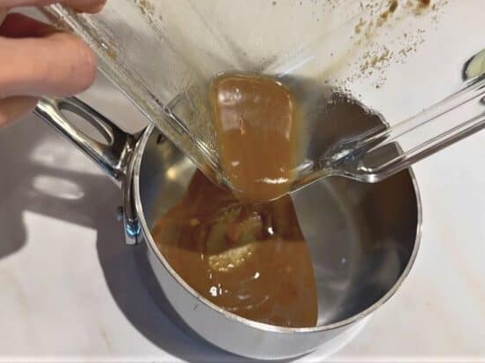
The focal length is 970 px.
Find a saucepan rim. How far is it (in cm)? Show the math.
Pixel: (227, 313)
Opposite edges: (140, 221), (389, 298)
Apparent size = √((389 − 140)² + (298 − 221)²) = 261 px
Actual size ≈ 13.9 cm
Distance = focal length × actual size / apparent size = 970 × 13.9 / 261 = 51.7 cm
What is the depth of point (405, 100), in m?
0.550
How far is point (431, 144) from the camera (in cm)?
50.8
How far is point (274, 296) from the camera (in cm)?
55.8
